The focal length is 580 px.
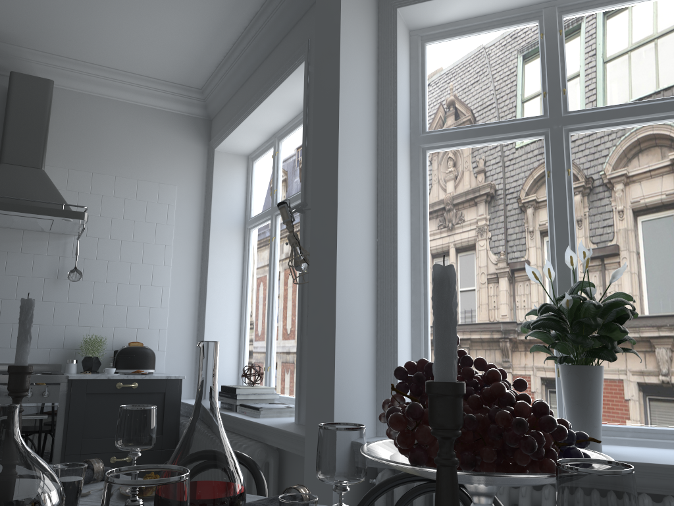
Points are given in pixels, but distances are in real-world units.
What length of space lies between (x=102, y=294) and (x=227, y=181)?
1344 mm

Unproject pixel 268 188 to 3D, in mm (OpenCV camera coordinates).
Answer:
(-542, -510, 4640)

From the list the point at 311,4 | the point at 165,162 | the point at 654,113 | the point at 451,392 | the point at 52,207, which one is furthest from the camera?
the point at 165,162

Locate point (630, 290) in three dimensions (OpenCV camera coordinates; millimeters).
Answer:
(1255, 162, 2492)

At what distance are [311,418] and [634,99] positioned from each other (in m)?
1.99

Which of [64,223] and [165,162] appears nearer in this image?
[64,223]

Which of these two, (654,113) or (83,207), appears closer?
(654,113)

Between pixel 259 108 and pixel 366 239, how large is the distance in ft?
6.13

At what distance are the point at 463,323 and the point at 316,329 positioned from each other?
788mm

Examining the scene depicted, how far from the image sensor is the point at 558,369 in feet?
8.27

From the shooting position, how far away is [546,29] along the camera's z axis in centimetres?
279

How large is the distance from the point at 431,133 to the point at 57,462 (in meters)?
2.93

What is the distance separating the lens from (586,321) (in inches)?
81.7

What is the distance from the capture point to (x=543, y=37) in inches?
111

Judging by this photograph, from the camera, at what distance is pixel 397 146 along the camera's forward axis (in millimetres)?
2756

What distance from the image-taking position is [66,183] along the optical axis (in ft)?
14.3

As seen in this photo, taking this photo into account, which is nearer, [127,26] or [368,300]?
[368,300]

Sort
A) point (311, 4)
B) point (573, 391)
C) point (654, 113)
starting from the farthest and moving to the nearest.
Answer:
point (311, 4) → point (654, 113) → point (573, 391)

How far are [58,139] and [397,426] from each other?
436cm

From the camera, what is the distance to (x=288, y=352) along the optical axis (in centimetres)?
400

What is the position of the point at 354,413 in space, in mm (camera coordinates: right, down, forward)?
(71, 655, 2386)

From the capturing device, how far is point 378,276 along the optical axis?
2.66 meters

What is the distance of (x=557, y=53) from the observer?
2754 millimetres
